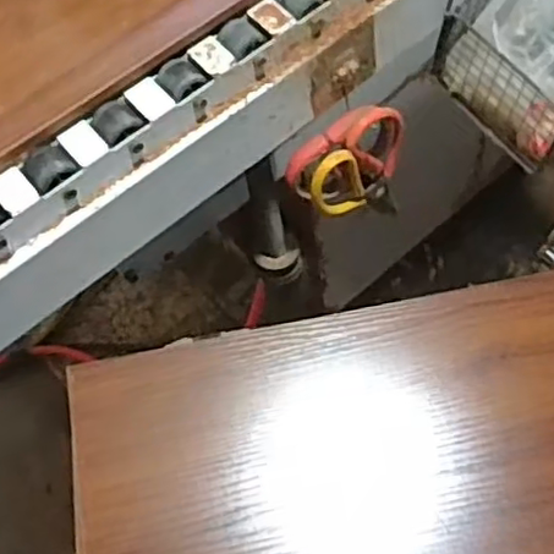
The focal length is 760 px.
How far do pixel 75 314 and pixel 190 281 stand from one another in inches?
8.63

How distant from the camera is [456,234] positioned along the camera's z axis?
1.494m

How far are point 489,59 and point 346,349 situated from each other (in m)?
0.267

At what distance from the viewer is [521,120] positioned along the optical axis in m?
0.614

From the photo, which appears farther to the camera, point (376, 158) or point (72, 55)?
point (376, 158)

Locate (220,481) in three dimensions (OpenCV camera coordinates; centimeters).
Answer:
(-3.5, 13.1, 49.3)

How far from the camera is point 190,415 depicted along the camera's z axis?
1.642 ft

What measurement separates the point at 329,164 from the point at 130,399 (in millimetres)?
237

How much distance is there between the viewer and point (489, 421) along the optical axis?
0.501 m

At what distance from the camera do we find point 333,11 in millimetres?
523

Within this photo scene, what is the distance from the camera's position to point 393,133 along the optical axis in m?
0.649

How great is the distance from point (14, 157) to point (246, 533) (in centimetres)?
27.2

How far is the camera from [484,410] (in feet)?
1.651

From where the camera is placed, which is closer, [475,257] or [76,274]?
[76,274]

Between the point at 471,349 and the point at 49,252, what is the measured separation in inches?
11.87

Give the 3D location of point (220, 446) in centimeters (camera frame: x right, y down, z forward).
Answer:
(-3.6, 11.0, 49.8)

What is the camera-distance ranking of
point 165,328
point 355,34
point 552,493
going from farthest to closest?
point 165,328 > point 355,34 > point 552,493

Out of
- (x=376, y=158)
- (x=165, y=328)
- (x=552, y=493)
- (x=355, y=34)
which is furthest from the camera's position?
(x=165, y=328)

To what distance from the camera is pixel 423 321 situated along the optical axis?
52.2 centimetres

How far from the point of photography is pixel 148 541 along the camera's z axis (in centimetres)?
47.8

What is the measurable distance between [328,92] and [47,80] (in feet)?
0.642

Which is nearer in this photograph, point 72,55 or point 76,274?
point 72,55

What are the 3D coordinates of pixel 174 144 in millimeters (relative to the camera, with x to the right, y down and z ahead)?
(-66, -87, 511)
